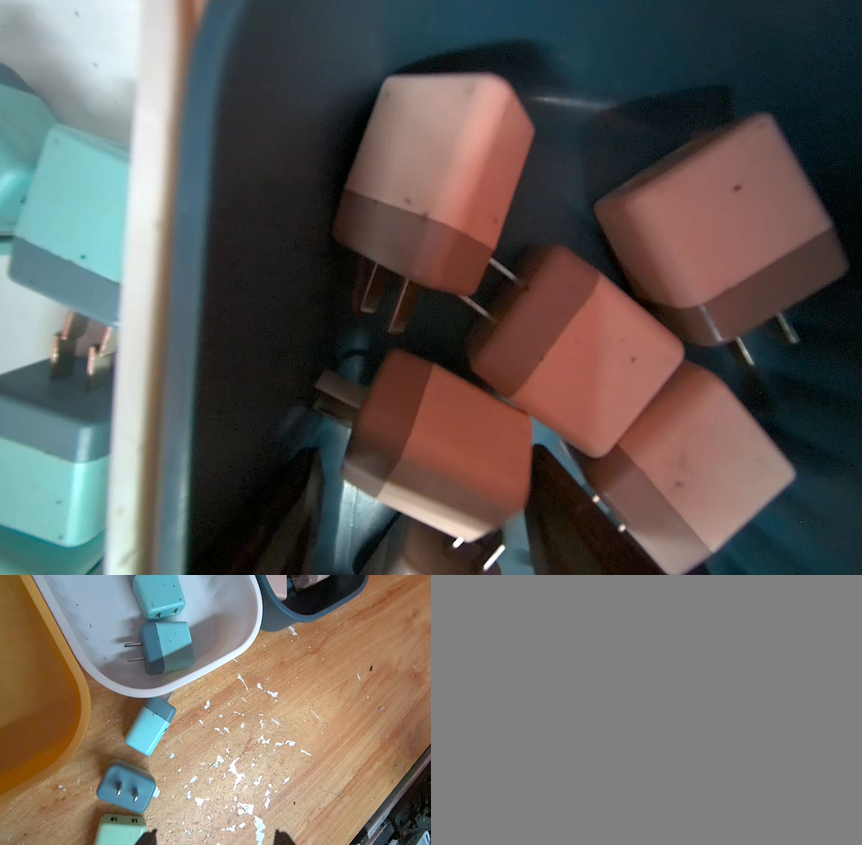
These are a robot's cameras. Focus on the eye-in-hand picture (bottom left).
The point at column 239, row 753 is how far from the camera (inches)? 10.4 in
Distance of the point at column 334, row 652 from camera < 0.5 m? yes
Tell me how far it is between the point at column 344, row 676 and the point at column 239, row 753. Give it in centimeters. 20.2 cm
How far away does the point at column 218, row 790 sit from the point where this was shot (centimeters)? 25.0 cm
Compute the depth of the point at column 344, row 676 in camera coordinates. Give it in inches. 13.2 in
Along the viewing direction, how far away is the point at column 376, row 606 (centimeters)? 37.5 cm
